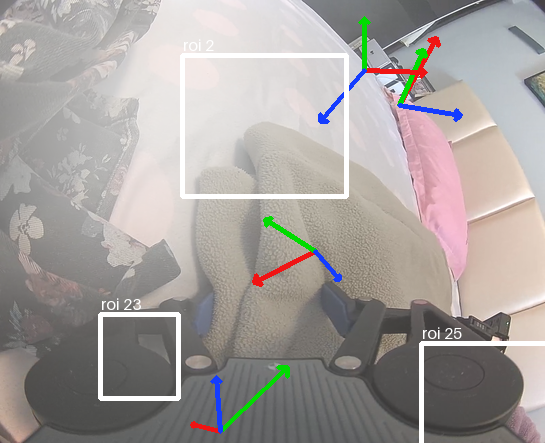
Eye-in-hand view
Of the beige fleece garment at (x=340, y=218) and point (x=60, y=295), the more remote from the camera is the beige fleece garment at (x=340, y=218).
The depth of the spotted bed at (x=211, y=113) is 18.9 cm.
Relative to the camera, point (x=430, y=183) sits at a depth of 70.8 cm.
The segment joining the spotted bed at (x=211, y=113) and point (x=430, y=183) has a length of 76.0 cm.
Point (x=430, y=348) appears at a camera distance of 5.9 cm.
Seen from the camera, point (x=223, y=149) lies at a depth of 18.6 cm.
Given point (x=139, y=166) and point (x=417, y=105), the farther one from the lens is point (x=417, y=105).
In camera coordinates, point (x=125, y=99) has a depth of 12.1 cm.
